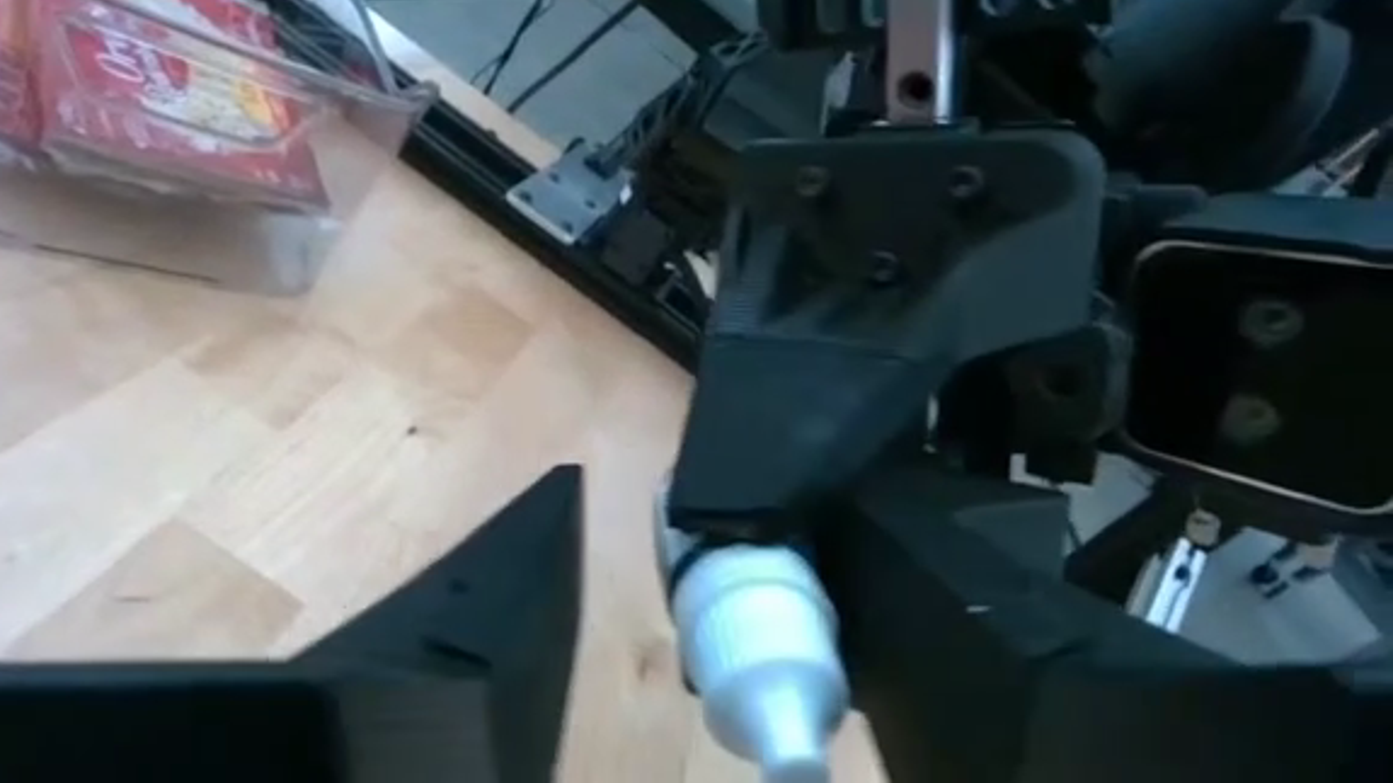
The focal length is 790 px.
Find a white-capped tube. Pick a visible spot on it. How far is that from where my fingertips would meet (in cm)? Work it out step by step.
Where the fingertips would meet: at (697, 493), depth ≈ 11.0 cm
White-capped tube: at (759, 636), depth ≈ 7.6 cm
Forward = object depth - fingertip depth = 7.6 - 11.0 = -3.4 cm
Right of the fingertips ≈ 0.3 cm
Down from the fingertips ≈ 0.8 cm
Total distance = √(forward² + right² + down²) = √((-3.4)² + 0.3² + 0.8²) = 3.5 cm
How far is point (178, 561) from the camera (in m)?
0.226
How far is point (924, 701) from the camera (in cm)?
7.6
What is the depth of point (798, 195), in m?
0.137
